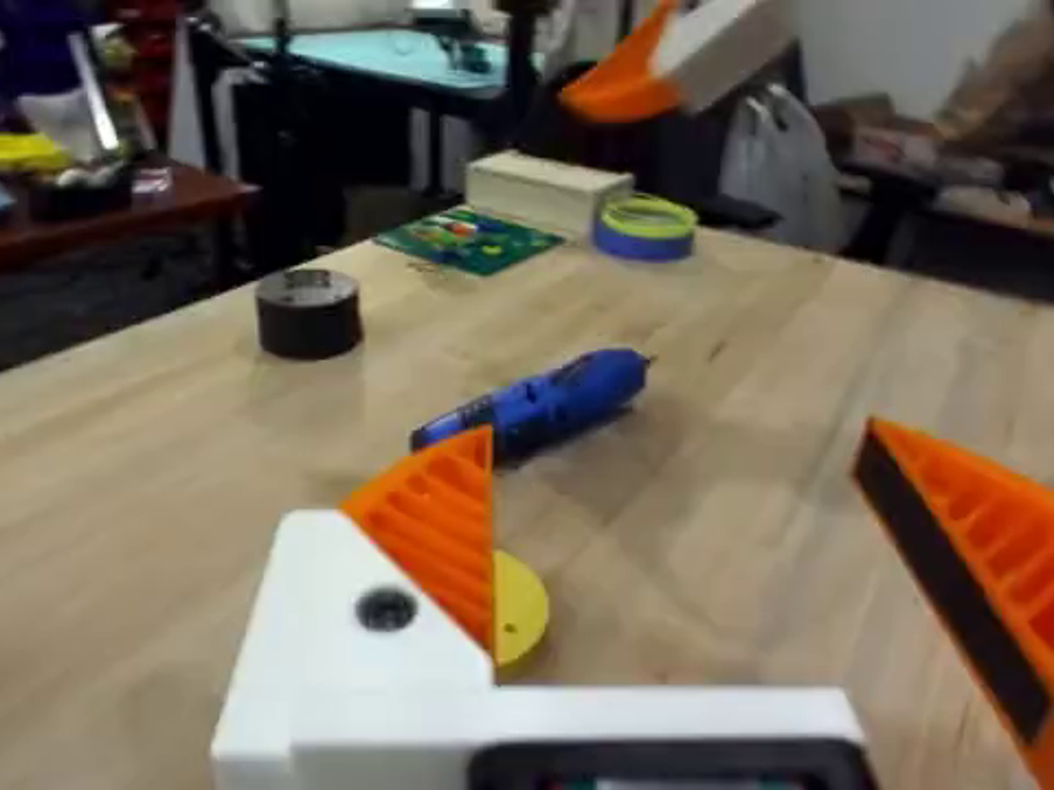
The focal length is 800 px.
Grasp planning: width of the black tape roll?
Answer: 0.080 m, roughly.
